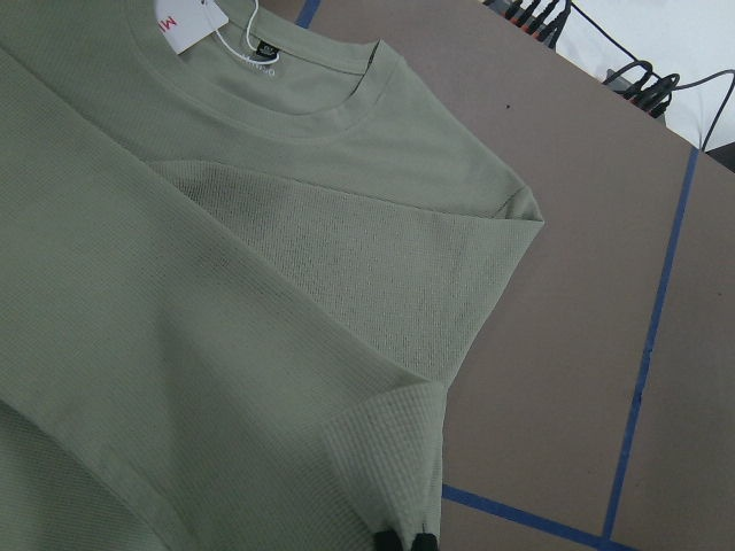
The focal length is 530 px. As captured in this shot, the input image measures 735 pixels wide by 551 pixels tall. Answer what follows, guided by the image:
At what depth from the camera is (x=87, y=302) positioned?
0.269 meters

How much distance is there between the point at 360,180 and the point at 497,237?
0.128 meters

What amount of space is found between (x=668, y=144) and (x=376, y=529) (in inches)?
20.65

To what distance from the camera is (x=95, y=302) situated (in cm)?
26.9

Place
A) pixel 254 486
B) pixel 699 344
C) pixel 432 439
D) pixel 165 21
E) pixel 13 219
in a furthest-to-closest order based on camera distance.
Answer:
pixel 699 344, pixel 165 21, pixel 13 219, pixel 254 486, pixel 432 439

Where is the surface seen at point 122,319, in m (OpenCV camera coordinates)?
(-0.123, 0.021, 0.267)

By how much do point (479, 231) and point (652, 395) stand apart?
0.756 feet

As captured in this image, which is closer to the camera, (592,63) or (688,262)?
(688,262)

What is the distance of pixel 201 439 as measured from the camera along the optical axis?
0.239m

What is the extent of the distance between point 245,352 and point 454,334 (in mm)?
221

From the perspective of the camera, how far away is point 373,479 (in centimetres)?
17.0

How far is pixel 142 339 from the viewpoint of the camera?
26.5 cm

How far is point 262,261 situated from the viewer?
261 millimetres

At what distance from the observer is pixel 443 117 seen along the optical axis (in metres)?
0.444

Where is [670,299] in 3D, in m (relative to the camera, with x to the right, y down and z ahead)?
(0.291, 0.020, 0.515)

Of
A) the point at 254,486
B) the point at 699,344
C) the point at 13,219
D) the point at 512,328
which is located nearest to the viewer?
the point at 254,486

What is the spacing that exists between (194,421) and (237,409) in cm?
2.8

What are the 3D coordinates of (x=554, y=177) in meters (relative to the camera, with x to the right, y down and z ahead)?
(0.167, -0.091, 0.480)

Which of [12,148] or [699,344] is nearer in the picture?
[12,148]

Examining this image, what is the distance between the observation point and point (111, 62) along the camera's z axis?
0.352 m

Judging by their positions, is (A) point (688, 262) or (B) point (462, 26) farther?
(A) point (688, 262)

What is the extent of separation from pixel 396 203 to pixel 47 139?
0.237 m

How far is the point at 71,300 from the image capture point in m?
0.269
